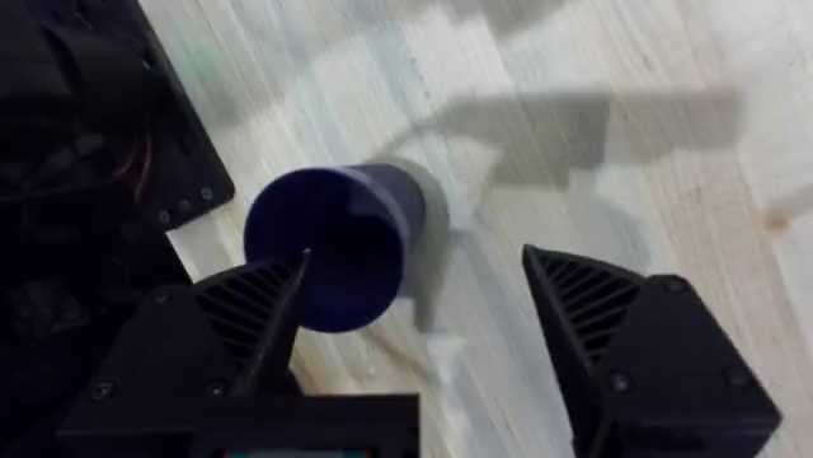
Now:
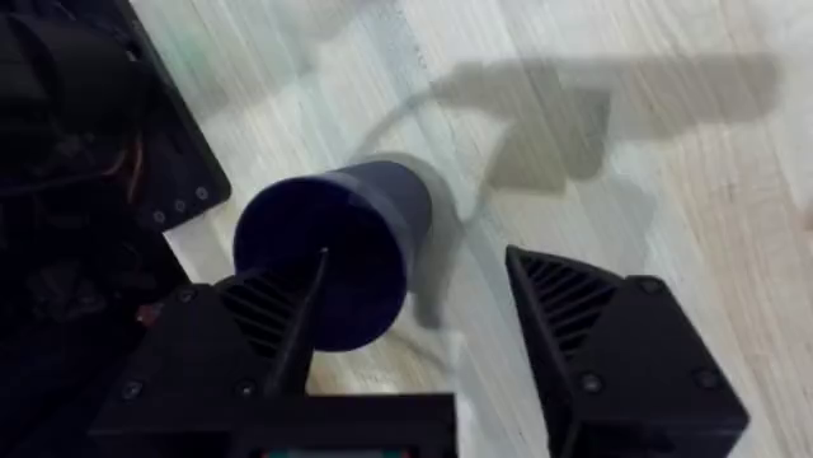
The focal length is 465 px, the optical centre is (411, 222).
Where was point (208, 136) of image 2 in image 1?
[215, 140]
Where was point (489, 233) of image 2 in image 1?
[479, 233]
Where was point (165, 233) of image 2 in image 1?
[169, 233]
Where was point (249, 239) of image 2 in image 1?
[258, 232]
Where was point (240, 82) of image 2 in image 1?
[247, 89]
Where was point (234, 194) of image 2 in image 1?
[237, 195]
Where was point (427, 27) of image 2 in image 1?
[423, 42]
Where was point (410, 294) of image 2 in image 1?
[404, 292]
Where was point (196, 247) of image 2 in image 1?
[197, 247]
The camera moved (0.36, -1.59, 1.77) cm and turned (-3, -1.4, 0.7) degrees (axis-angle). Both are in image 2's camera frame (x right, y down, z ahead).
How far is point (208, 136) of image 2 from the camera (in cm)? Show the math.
In image 1: (215, 140)
Lens distortion: small
With the camera's turn undone = (215, 140) rotated by (3, 1.4, -0.7) degrees = (225, 118)
Shift in y = 118 - 136 = -18 px
Pixels from centre = 118 - 222 = -104 px
Depth = (focal length * move down - pixels from centre * move ahead) / shift = (465 * (-1.59) - (-104) * 1.77) / (-18) = (-739.35 - (-184.08)) / (-18) = -555.27 / (-18) = 30.8 cm
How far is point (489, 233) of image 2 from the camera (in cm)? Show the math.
In image 1: (479, 233)
Lens distortion: small
With the camera's turn undone = (479, 233) rotated by (3, 1.4, -0.7) degrees = (491, 208)
Shift in y = 208 - 233 = -25 px
Pixels from centre = 208 - 222 = -14 px
Depth = (focal length * move down - pixels from centre * move ahead) / shift = (465 * (-1.59) - (-14) * 1.77) / (-25) = (-739.35 - (-24.78)) / (-25) = -714.57 / (-25) = 28.6 cm
